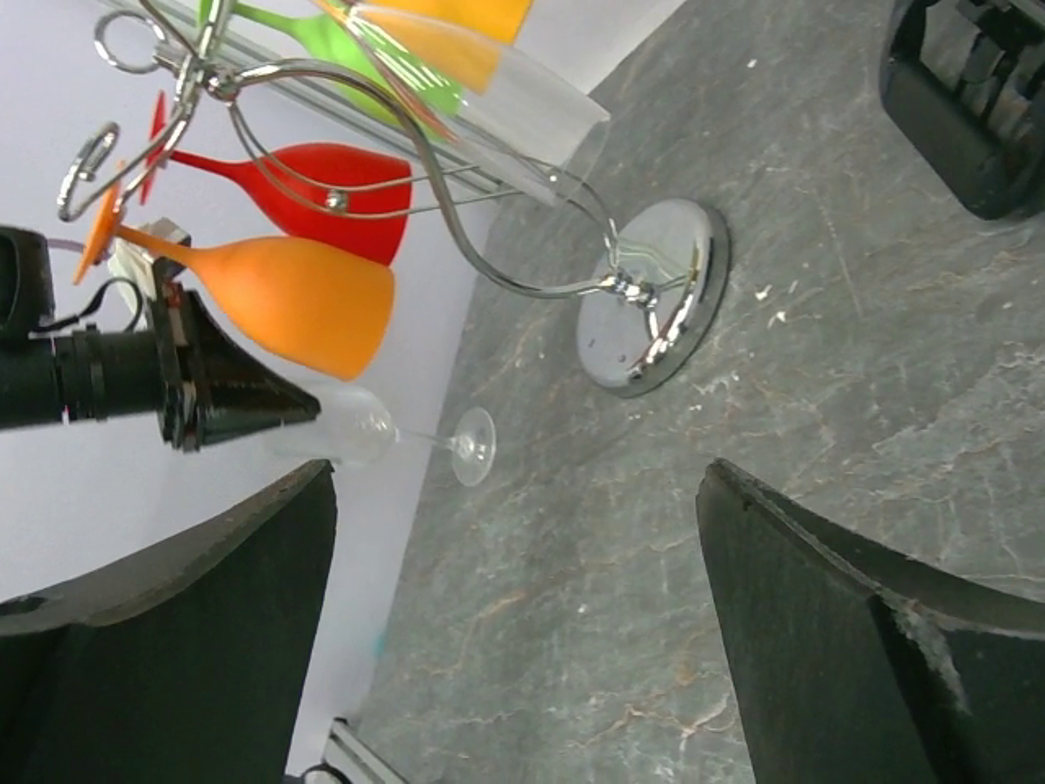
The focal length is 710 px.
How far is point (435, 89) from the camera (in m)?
0.38
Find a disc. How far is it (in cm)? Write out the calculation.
Pixel: (673, 237)
Edges: (604, 388), (704, 208)
Span in pixels = √((704 − 604)² + (388 − 208)²) = 206 px
Real span ≈ 13.8 cm
Distance from the camera = focal length × real span / span in pixels = 710 × 13.8 / 206 = 47.6 cm
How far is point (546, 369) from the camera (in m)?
0.63
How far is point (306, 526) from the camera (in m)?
0.12
